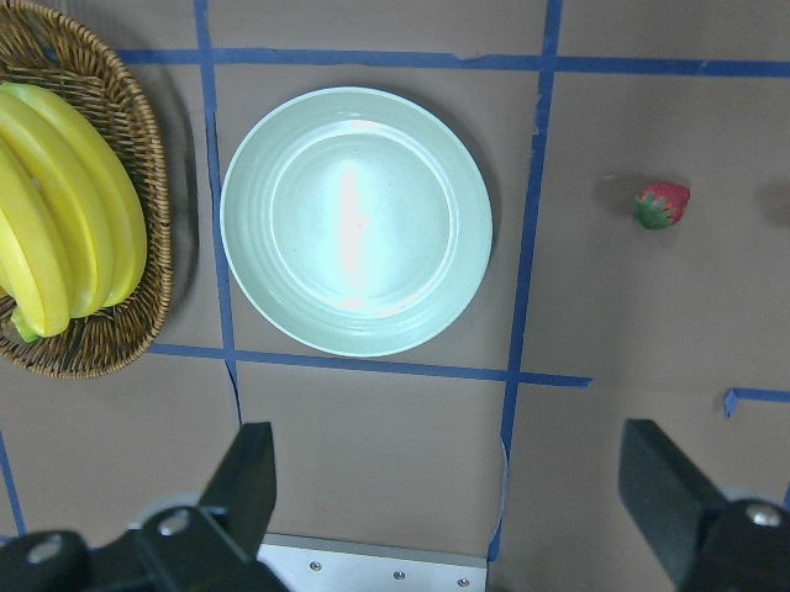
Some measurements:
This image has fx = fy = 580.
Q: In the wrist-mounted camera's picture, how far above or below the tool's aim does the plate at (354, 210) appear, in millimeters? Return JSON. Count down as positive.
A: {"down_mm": -44}
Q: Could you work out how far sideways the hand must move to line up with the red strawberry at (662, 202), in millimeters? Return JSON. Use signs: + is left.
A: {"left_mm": -153}
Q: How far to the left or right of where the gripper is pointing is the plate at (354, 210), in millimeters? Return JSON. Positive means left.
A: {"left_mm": 55}
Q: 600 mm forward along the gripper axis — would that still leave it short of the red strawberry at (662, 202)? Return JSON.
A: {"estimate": false}
